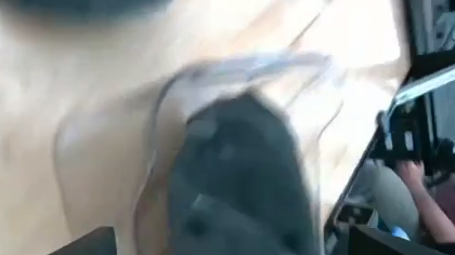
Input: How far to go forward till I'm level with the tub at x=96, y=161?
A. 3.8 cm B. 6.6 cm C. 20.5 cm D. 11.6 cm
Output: D. 11.6 cm
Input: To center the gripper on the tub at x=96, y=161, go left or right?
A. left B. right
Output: A. left
